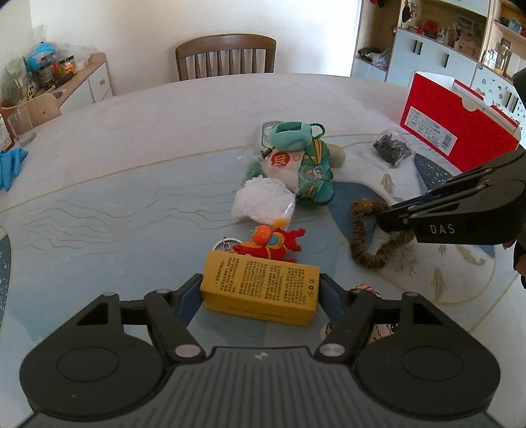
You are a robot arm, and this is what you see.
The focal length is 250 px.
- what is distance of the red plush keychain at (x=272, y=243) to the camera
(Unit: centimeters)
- 17.8cm.
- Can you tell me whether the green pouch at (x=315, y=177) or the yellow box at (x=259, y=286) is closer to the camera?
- The yellow box.
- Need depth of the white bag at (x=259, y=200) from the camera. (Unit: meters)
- 0.198m.
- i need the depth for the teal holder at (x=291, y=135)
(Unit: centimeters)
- 20.2cm.
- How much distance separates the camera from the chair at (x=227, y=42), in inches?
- 34.3in.
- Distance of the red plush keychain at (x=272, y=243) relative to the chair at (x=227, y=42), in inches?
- 41.8in.
